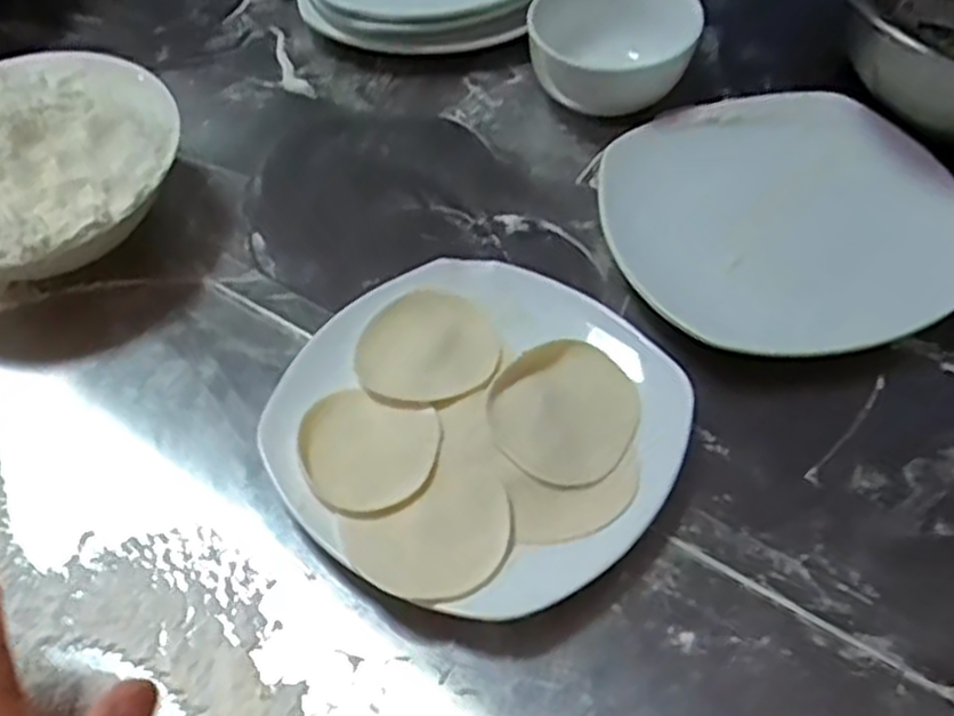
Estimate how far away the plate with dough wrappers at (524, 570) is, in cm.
40.3
